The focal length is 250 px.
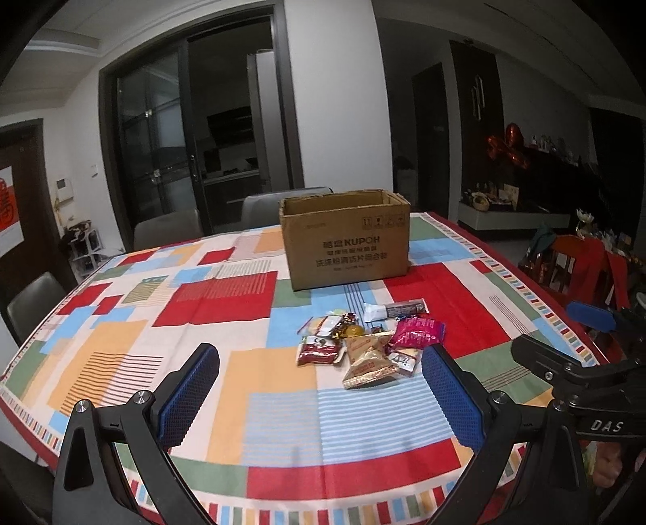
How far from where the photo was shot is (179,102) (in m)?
1.25

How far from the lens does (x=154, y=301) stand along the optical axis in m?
0.50

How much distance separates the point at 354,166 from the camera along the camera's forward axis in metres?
1.49

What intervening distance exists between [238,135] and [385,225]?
11.972 ft

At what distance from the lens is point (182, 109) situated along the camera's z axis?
1.26 metres

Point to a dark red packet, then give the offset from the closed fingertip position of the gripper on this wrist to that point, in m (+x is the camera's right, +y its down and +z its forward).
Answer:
(317, 350), offset (-0.003, 0.065, 0.185)

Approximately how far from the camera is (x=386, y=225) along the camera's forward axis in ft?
1.40

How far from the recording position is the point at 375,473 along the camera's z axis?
178mm

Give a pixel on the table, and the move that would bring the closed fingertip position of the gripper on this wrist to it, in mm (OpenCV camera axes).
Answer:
(121, 323), offset (-450, 77, 293)

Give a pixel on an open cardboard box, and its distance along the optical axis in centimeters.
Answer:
[345,240], 43.4 centimeters

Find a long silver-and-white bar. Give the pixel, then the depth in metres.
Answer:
[394, 311], 0.376 metres

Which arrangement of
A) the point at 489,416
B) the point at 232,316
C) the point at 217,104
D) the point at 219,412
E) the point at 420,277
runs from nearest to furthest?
1. the point at 489,416
2. the point at 219,412
3. the point at 232,316
4. the point at 420,277
5. the point at 217,104

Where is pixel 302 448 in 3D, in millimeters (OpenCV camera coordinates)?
(-18, 179, 212)

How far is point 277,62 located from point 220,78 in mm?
2341

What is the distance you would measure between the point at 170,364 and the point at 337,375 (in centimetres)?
26.0

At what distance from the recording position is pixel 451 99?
1.94m

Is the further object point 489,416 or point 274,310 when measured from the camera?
point 274,310

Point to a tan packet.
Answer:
(370, 360)

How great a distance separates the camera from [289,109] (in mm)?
1288

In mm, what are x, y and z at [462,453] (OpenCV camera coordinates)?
(145, 183, 173)

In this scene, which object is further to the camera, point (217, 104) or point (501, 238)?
point (217, 104)

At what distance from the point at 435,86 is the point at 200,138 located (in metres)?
3.36

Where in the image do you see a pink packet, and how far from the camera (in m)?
(418, 333), 0.306 m
